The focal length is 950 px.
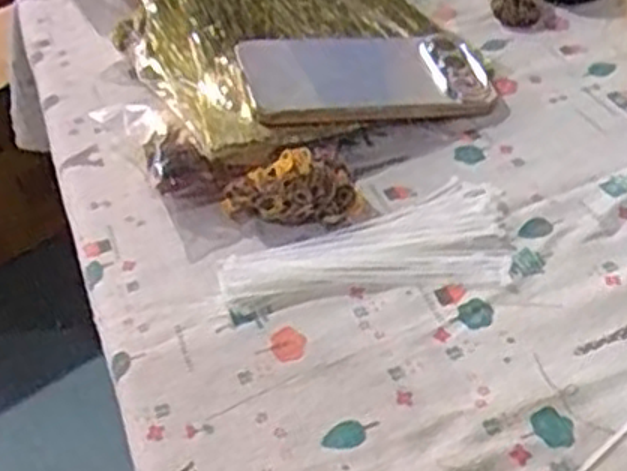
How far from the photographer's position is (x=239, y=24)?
0.605 metres

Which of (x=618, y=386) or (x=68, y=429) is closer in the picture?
(x=618, y=386)

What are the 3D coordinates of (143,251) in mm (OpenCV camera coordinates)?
(-94, 9, 529)

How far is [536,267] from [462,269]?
3.7 cm

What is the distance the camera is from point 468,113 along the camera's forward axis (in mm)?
592

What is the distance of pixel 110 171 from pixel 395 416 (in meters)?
0.281

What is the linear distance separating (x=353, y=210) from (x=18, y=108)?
495 millimetres

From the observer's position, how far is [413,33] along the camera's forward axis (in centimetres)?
63.8

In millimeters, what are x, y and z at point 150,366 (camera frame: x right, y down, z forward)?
(-78, 63, 458)

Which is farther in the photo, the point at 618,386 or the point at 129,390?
the point at 129,390

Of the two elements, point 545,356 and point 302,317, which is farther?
point 302,317

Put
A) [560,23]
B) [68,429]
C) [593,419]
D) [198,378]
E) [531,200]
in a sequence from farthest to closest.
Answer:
[68,429] > [560,23] > [531,200] > [198,378] > [593,419]

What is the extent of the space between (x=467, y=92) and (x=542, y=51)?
8.3 cm

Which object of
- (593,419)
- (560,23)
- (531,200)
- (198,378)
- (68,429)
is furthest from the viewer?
(68,429)

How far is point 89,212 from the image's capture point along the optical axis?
56.7cm

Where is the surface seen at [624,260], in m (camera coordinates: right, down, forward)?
(0.156, 0.012, 0.472)

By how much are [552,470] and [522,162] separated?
222 millimetres

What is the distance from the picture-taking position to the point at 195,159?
1.763 ft

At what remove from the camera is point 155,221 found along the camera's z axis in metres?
0.549

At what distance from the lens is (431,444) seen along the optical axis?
0.395 metres

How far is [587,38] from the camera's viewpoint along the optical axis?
2.160ft

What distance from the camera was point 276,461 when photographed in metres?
0.400

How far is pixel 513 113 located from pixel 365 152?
0.103m
